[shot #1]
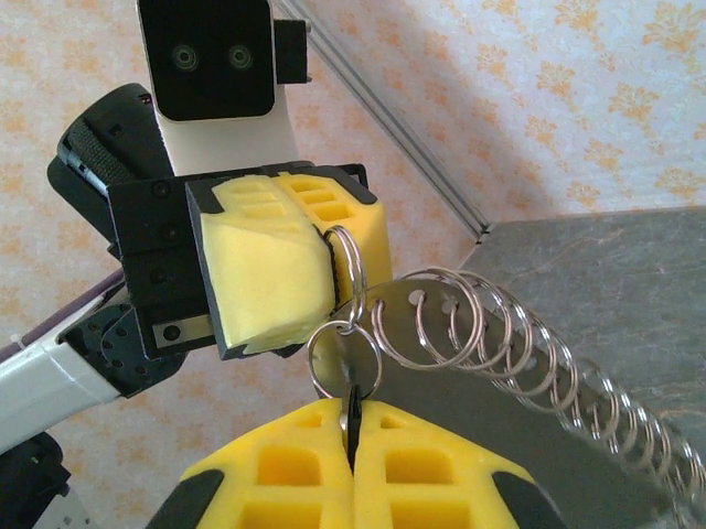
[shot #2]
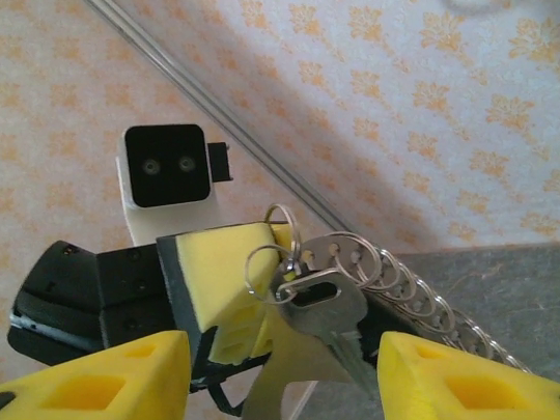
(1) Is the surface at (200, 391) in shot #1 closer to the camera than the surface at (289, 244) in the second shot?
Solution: no
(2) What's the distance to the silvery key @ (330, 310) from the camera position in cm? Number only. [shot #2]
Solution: 12.4
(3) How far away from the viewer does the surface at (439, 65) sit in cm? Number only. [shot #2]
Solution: 47.2
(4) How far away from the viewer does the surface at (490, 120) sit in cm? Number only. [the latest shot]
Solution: 48.9
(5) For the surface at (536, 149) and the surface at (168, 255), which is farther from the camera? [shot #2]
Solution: surface at (536, 149)
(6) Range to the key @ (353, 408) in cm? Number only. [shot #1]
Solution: 8.5
